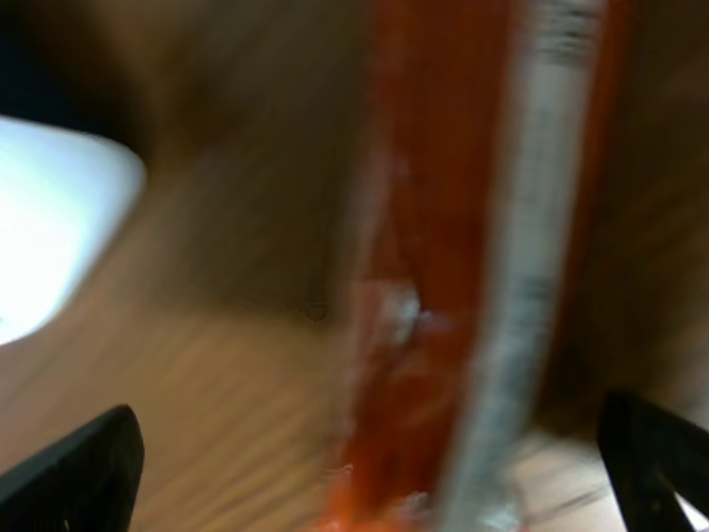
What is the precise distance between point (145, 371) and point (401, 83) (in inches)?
4.51

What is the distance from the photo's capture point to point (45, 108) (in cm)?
12.4

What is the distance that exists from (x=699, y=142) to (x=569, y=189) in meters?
0.02

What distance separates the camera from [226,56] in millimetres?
119

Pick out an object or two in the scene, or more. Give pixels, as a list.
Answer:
- orange packet [454,266]

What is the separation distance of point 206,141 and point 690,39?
0.353 ft

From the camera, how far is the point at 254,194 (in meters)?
0.12

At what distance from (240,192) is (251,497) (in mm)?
88

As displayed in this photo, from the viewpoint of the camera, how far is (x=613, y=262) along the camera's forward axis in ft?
0.31

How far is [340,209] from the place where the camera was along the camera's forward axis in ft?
0.38

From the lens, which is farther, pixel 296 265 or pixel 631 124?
pixel 296 265

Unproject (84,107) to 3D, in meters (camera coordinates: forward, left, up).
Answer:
(0.139, 0.078, 0.046)

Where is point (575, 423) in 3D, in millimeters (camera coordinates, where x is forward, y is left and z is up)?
(102, -47, -34)

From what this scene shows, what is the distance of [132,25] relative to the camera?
12.9 centimetres

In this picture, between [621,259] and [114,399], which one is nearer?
[621,259]

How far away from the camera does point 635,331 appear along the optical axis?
0.309 ft

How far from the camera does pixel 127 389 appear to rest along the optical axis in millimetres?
153

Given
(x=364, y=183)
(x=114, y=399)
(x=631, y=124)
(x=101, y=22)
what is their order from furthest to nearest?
(x=114, y=399) > (x=101, y=22) > (x=364, y=183) > (x=631, y=124)
